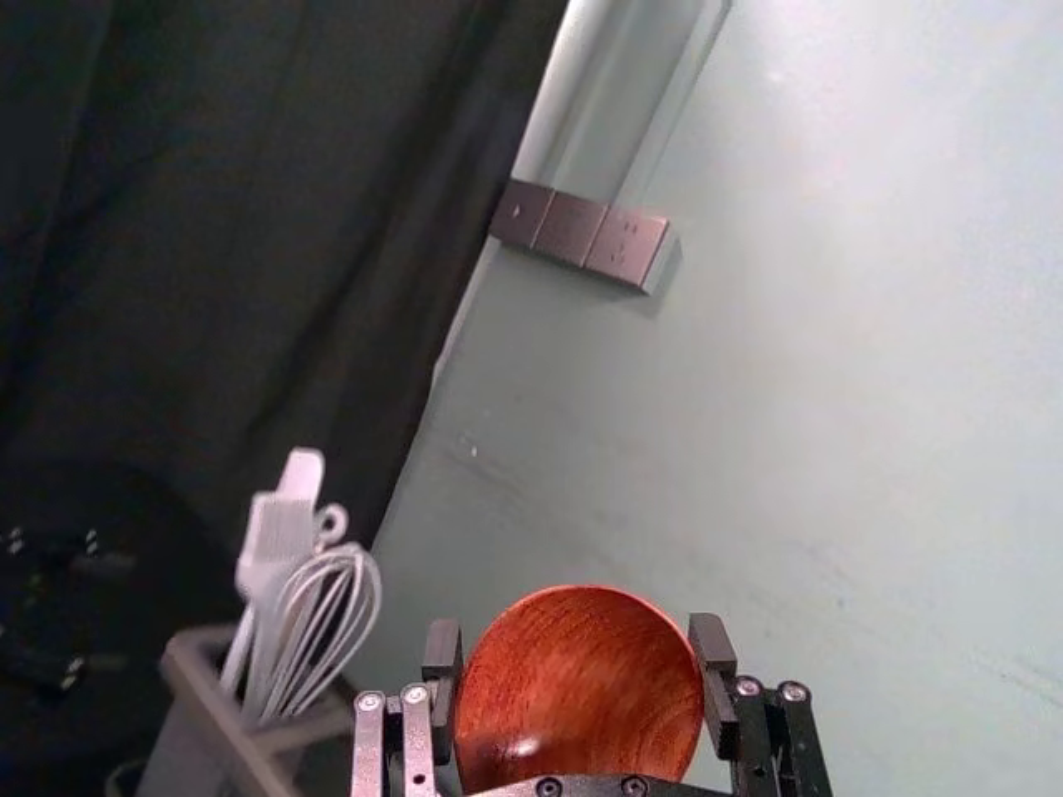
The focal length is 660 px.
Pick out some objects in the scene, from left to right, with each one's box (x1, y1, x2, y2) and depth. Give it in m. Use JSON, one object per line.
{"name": "black curtain", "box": [0, 0, 565, 545], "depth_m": 0.782}
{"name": "gray utensil holder", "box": [136, 626, 354, 797], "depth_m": 0.297}
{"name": "white whisk", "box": [249, 543, 382, 722], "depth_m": 0.332}

